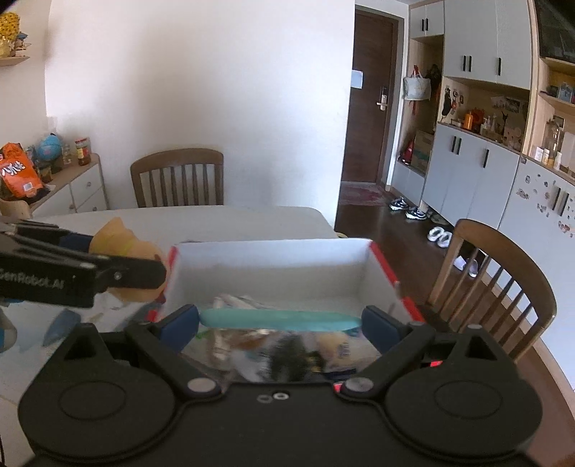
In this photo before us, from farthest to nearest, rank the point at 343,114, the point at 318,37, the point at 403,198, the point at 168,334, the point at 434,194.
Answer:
the point at 403,198 > the point at 434,194 > the point at 343,114 > the point at 318,37 > the point at 168,334

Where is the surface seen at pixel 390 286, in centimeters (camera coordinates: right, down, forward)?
(13.6, 5.2, 31.0)

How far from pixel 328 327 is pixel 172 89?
1.288 m

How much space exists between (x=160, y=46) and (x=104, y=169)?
27.51 inches

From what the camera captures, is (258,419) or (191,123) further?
(191,123)

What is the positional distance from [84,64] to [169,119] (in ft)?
1.994

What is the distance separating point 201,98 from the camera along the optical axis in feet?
3.525

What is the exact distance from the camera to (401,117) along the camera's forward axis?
2.530m

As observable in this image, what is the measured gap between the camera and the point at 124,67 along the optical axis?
0.908 meters

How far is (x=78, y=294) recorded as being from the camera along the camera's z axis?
0.089 metres

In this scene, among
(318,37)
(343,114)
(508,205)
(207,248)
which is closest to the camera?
(207,248)

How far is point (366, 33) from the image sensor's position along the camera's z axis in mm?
2135

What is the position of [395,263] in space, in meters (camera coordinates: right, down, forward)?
(0.835, 0.136, 1.818)

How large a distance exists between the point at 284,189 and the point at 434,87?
7.547 ft

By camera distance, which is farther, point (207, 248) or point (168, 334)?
point (207, 248)

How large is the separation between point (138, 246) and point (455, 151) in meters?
2.412

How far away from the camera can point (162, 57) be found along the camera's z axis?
927 millimetres

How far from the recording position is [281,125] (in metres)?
1.199

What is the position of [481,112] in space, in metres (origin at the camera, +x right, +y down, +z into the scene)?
(1.790, -1.186, 1.670)

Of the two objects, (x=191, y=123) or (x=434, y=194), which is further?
(x=434, y=194)

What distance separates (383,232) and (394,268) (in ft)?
1.632

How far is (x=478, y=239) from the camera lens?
64.9 centimetres

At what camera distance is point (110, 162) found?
45.61 inches
